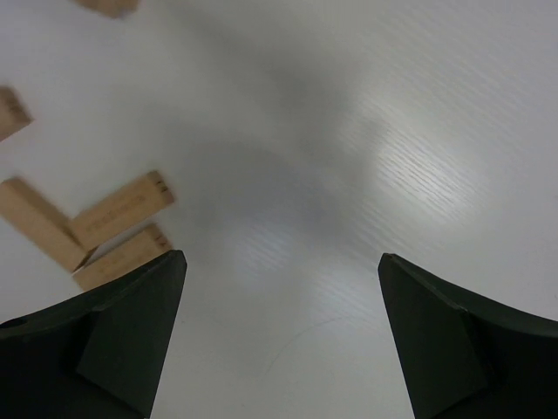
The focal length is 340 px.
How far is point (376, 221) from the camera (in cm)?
22.5
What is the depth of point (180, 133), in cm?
22.2
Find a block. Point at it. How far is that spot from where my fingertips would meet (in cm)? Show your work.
Where the fingertips would meet: at (278, 263), depth ≈ 14.9 cm
Block: at (144, 196), depth ≈ 22.3 cm
Ahead = object depth - fingertip depth = 22.3 - 14.9 = 7.4 cm
Right of the fingertips ≈ -8.9 cm
Down from the fingertips ≈ -3.3 cm
Total distance = sqrt(ahead^2 + right^2 + down^2) = sqrt(7.4^2 + (-8.9)^2 + (-3.3)^2) = 12.0 cm
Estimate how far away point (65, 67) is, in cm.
21.7
